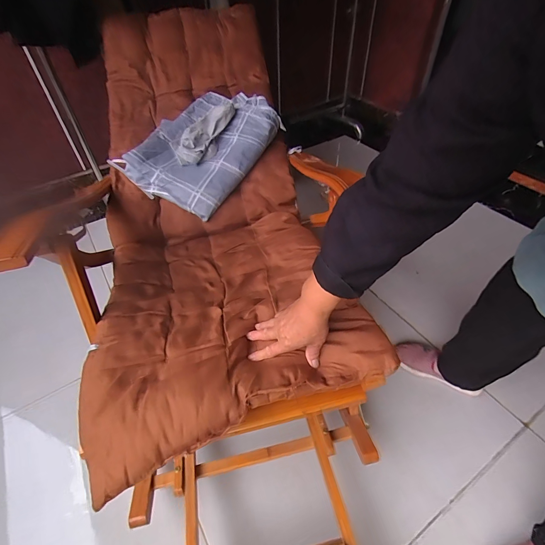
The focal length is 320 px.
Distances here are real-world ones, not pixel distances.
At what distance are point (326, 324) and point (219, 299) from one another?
0.847 ft

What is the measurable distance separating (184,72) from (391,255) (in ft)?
2.901

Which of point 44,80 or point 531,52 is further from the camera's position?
point 44,80

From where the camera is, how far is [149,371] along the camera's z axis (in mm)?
520

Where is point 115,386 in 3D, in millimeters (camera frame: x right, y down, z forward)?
(-240, 175, 494)

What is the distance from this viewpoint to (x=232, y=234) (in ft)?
2.732

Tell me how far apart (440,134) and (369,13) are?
179.8cm

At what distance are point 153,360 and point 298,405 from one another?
248 mm

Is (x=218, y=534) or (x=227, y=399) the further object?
(x=218, y=534)

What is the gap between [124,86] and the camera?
937 millimetres

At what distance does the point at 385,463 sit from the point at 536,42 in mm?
918

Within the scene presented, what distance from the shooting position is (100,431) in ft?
1.510

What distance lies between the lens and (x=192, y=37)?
36.71 inches

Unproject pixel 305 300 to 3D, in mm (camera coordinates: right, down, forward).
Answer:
(48, 40, 465)

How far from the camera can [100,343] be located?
56.0cm

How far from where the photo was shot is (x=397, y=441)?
882 mm

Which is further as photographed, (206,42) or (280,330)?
(206,42)

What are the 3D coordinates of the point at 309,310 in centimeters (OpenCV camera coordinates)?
(5.3, 5.4, 46.1)

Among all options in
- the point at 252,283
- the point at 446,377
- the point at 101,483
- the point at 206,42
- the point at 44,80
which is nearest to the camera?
the point at 101,483

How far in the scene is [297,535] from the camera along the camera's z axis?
2.508ft

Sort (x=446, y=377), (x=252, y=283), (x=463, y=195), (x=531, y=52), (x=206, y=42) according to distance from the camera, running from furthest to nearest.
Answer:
(x=206, y=42)
(x=446, y=377)
(x=252, y=283)
(x=463, y=195)
(x=531, y=52)

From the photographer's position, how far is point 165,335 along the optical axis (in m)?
0.571

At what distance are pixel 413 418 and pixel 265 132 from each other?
0.894m
